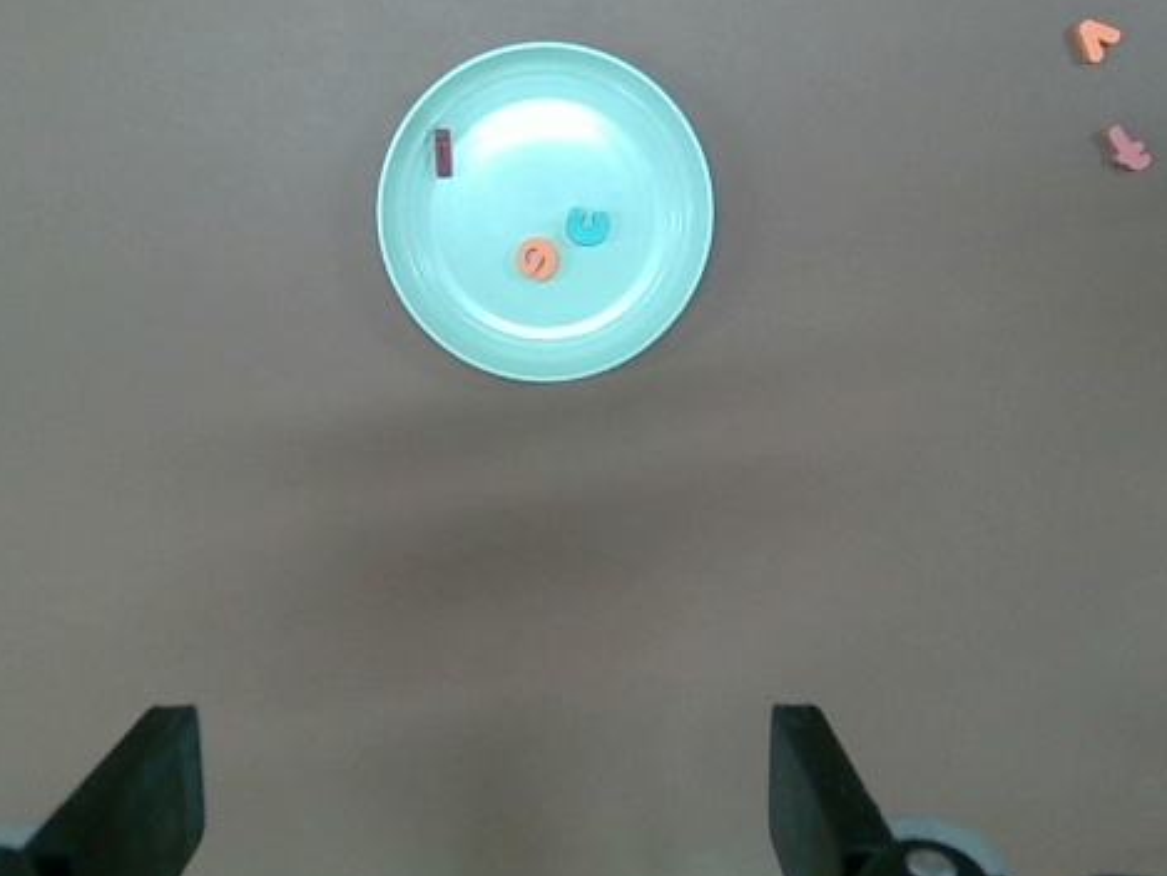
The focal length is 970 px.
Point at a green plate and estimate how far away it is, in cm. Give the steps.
Pixel: (491, 289)
Opposite edges: (544, 43), (544, 382)
Apparent span = 382 - 43 = 339 px
Real span ≈ 19.8 cm
Depth = focal length * real span / apparent span = 970 * 19.8 / 339 = 56.7 cm
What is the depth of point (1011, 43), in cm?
58.0
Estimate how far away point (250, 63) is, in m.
0.569
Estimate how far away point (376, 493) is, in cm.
62.0
